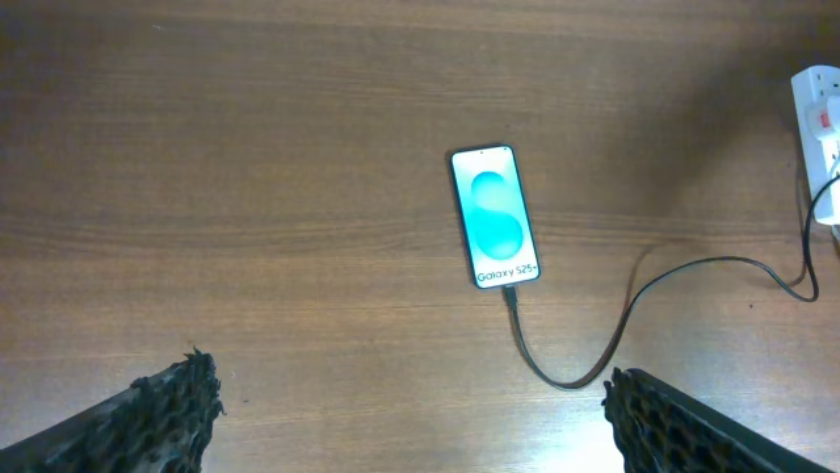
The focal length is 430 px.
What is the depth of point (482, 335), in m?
0.467
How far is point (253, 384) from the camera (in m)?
0.431
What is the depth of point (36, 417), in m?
0.402
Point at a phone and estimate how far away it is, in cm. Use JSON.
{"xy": [486, 175], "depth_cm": 49.2}
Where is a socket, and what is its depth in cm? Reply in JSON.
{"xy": [815, 83], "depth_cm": 55.0}
